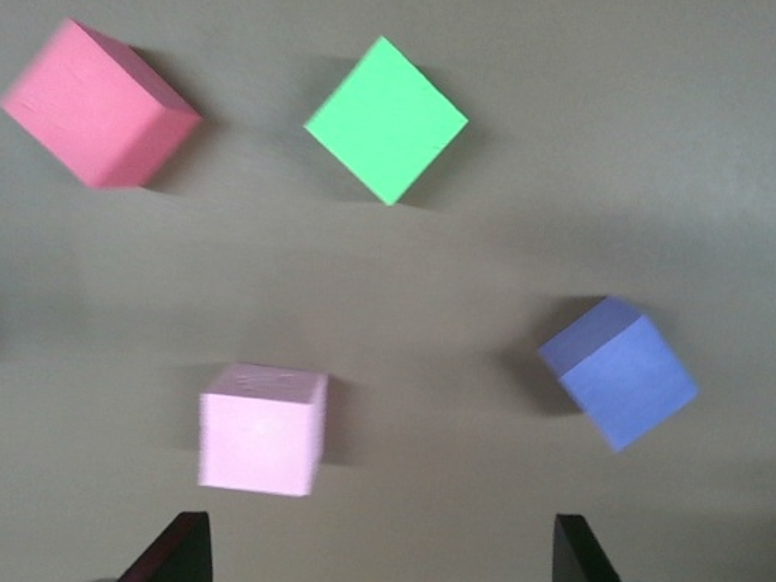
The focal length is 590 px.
Operator: How far does the pale pink cube at pixel <265, 430> sit to either side of the jaws?
[A] 8.0 cm left
[B] 8.0 cm right
Robot: [A]
Operator: How much does the wrist need to advance for the fingertips to be even with the pale pink cube at pixel <265, 430>?
[A] 17.7 cm
[B] 9.5 cm
Robot: [A]
